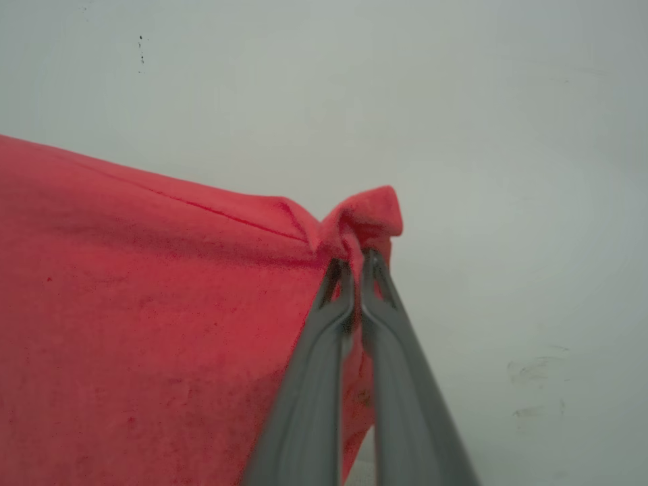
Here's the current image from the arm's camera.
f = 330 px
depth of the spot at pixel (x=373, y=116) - 17.2 in.
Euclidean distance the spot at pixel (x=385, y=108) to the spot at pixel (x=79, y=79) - 17.8 in.
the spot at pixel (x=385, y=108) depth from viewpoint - 16.9 in.
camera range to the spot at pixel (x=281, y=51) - 17.1 in.
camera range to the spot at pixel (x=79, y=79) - 19.9 in.
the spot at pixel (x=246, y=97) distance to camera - 18.2 in.
